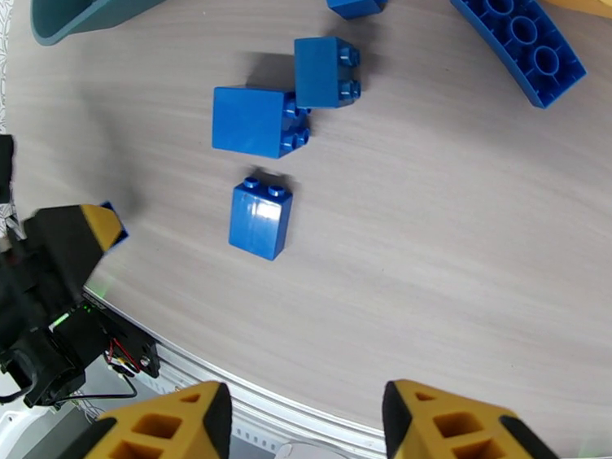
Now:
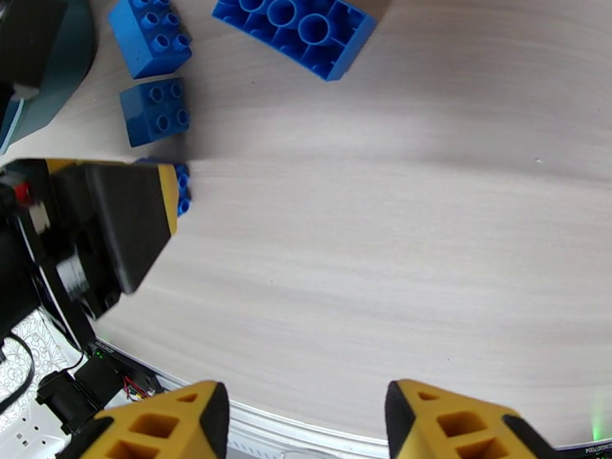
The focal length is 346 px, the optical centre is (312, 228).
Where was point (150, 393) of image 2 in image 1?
[144, 362]
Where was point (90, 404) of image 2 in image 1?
[68, 360]
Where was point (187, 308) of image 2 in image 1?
[246, 279]
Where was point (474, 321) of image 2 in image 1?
[545, 336]
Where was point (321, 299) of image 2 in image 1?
[427, 296]
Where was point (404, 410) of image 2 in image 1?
on the gripper
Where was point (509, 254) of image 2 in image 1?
[591, 285]
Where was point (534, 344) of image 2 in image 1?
[576, 362]
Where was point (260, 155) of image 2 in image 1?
[428, 142]
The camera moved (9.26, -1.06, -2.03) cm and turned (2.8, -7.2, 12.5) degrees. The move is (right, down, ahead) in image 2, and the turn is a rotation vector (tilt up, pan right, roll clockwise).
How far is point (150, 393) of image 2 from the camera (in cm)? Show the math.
Same point in image 1: (144, 362)
Lens distortion: too large to triangulate
Estimated depth ~ 35.8 cm
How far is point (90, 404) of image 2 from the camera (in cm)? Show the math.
Same point in image 1: (68, 360)
Lens distortion: too large to triangulate
Estimated depth ~ 31.7 cm
